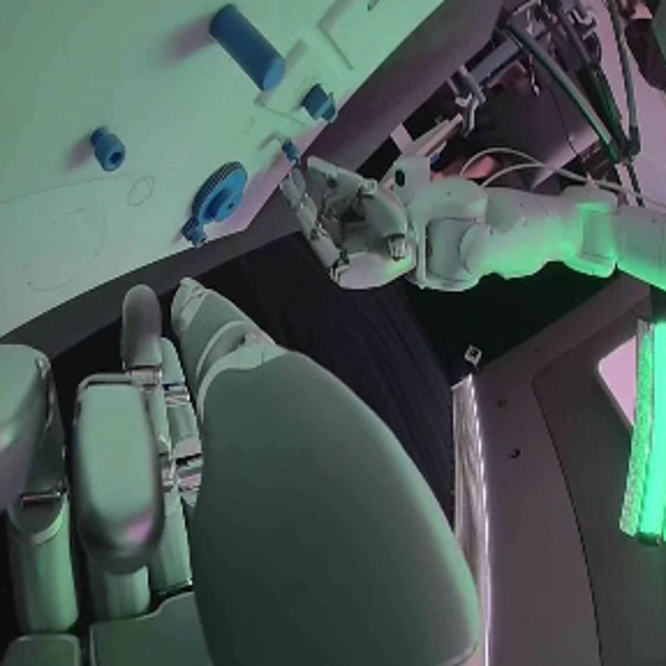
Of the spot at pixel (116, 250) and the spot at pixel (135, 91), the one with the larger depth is the spot at pixel (116, 250).
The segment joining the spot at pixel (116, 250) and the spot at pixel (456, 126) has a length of 1753 mm.
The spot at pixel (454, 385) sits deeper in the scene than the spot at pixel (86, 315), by 3117 mm.
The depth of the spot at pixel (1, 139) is 67 mm.
